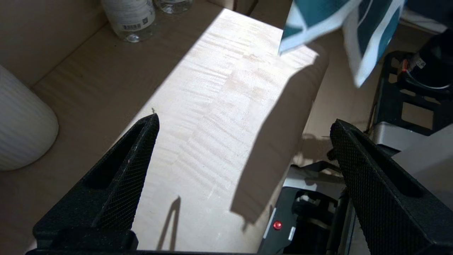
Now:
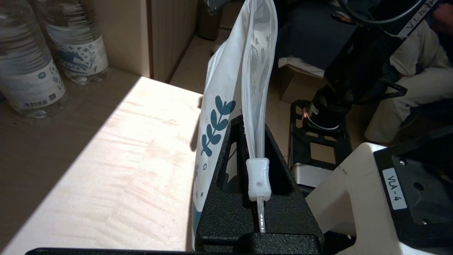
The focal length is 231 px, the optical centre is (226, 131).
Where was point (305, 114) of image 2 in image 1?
[403, 68]
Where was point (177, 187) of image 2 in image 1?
[253, 122]
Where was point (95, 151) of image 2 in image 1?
[179, 77]
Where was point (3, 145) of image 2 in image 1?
[107, 64]
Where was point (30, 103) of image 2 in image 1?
[128, 26]
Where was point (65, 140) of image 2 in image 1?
[154, 64]
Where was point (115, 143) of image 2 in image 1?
[197, 72]
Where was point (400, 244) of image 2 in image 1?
out of view
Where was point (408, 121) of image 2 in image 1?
out of view
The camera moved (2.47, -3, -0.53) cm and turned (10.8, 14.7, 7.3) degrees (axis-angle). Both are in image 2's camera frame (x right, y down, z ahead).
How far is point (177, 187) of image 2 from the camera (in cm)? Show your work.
In image 1: (253, 122)
Lens distortion: small
Corrected for the turn = (253, 122) rotated by (-10.8, -14.7, -7.3) degrees = (195, 166)
Disparity in y = 166 - 187 = -21 px
Pixels from centre = 166 - 131 = 35 px
Depth = (focal length · move down - pixels from centre · move ahead) / disparity = (231 · (-3) - 35 · (-0.53)) / (-21) = (-693 - (-18.55)) / (-21) = -674.45 / (-21) = 32.1 cm
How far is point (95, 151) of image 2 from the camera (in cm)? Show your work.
In image 1: (179, 77)
Lens distortion: small
Corrected for the turn = (179, 77) rotated by (-10.8, -14.7, -7.3) degrees = (110, 129)
Disparity in y = 129 - 151 = -22 px
Pixels from centre = 129 - 131 = -2 px
Depth = (focal length · move down - pixels from centre · move ahead) / disparity = (231 · (-3) - (-2) · (-0.53)) / (-22) = (-693 - 1.06) / (-22) = -694.06 / (-22) = 31.5 cm
